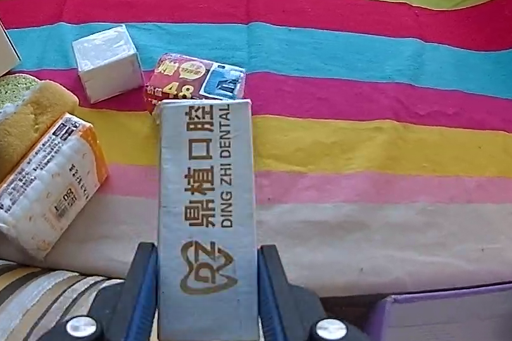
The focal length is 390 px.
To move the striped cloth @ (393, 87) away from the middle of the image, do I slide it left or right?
right
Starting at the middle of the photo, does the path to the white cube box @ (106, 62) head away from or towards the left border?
towards
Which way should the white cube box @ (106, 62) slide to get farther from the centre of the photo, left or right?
left
